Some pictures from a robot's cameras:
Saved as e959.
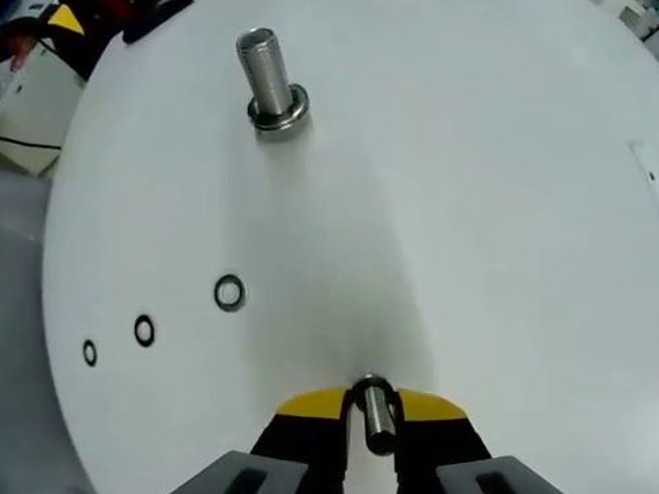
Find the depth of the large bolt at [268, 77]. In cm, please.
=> 12cm
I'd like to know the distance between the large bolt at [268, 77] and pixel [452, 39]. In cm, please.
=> 17cm
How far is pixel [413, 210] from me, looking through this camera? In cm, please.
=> 14cm
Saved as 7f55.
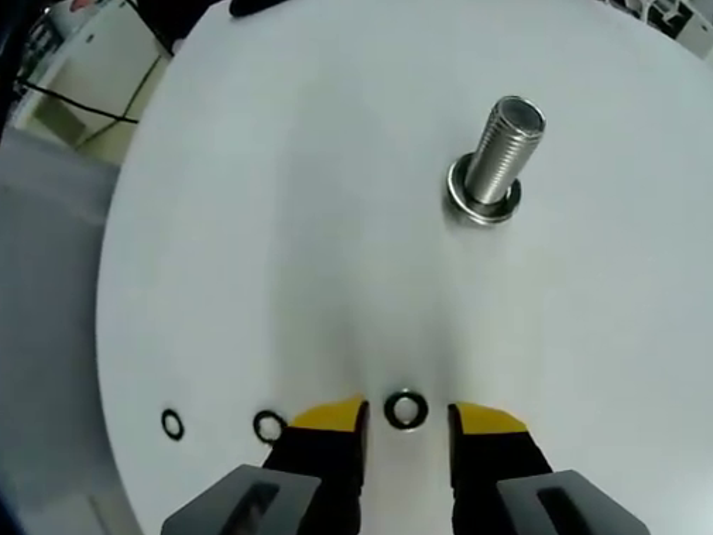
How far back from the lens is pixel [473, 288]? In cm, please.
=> 13cm
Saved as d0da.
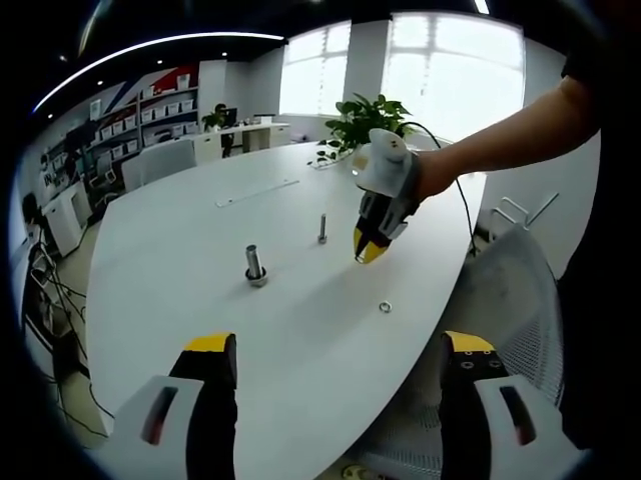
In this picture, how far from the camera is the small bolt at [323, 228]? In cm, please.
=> 41cm
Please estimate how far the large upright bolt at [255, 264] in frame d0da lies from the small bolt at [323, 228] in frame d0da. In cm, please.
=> 16cm
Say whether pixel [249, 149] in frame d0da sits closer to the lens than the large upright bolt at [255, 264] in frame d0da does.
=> No
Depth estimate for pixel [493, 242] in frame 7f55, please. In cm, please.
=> 13cm
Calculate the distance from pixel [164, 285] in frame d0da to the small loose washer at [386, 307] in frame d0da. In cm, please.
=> 38cm
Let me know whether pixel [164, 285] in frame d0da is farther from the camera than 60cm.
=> No
